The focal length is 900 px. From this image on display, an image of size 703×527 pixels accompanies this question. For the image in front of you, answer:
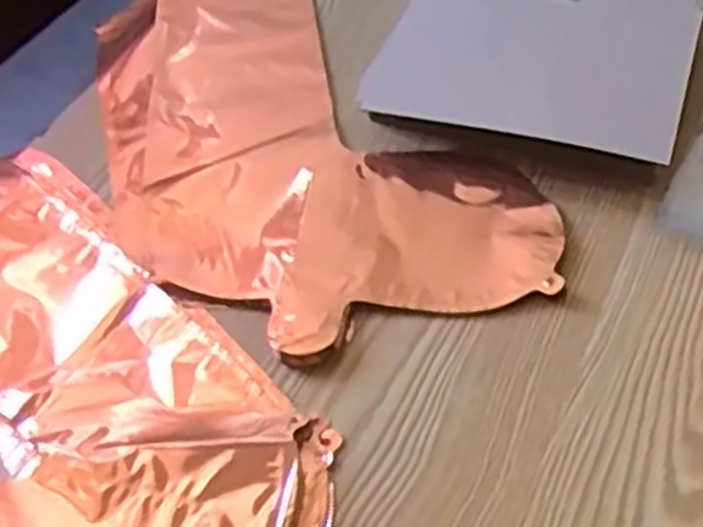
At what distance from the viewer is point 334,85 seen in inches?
25.65

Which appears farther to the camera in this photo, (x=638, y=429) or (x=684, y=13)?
(x=684, y=13)

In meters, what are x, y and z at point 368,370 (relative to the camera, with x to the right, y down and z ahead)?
(0.009, 0.057, 0.482)

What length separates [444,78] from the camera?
0.60 m

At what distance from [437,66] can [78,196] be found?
250mm

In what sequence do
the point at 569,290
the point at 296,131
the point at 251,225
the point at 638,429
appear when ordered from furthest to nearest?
the point at 296,131 > the point at 251,225 > the point at 569,290 > the point at 638,429

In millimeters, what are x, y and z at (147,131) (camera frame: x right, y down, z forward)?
(-139, -90, 620)

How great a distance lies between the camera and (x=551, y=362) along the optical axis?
0.47 meters

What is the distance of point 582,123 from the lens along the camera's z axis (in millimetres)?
578

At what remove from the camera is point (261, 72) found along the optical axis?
0.66 metres

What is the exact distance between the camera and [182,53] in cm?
68.6

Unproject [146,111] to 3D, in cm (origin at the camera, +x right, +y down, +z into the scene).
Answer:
(-14.4, -10.7, 63.8)

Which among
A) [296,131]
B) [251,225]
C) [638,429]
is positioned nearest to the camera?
[638,429]

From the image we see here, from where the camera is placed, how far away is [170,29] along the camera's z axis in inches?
28.31

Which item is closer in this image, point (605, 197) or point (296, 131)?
point (605, 197)

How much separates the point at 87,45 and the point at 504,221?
44.6cm

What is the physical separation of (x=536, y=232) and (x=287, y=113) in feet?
0.66

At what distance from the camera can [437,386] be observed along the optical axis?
472mm

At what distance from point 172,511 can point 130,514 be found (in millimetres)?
20

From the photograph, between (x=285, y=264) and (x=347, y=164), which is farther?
(x=347, y=164)

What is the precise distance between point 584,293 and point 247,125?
0.26m

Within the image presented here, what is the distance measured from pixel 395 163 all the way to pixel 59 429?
10.37 inches

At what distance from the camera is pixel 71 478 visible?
0.45 metres
